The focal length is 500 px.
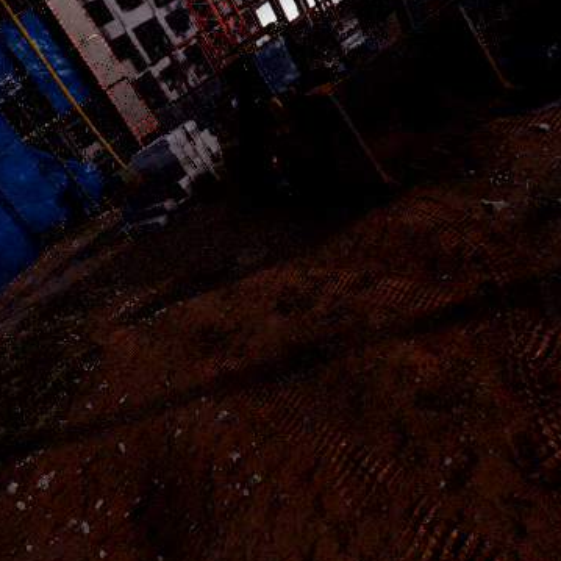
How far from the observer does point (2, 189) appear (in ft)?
130

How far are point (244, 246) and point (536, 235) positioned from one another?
8152mm

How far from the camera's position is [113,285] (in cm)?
1789

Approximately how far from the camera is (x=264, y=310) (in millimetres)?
9980

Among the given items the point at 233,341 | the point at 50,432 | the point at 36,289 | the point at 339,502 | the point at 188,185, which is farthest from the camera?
the point at 36,289

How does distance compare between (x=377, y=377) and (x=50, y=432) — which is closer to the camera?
(x=377, y=377)

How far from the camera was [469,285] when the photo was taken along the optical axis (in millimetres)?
7442

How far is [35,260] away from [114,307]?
26924 mm

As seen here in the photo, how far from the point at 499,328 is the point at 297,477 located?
3.07m

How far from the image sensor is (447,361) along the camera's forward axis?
623cm

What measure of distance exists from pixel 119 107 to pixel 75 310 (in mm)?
32616

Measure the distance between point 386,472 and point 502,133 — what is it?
8.17m

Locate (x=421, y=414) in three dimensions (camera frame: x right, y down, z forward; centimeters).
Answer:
(156, 154, 573)

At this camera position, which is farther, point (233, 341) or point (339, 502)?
point (233, 341)

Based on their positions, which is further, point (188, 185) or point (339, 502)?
point (188, 185)

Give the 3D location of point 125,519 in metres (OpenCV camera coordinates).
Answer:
(-2.29, 3.54, 7.00)

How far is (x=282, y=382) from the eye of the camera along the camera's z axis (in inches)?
300

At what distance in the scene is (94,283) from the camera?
18.8 meters

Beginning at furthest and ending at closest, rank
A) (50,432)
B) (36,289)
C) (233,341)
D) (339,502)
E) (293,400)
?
(36,289)
(50,432)
(233,341)
(293,400)
(339,502)

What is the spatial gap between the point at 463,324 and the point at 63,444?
7854mm

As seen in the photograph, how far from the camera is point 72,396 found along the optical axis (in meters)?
11.5

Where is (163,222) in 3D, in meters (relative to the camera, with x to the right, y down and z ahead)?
(-5.37, -2.54, 22.38)

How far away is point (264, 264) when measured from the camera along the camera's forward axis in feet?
39.8
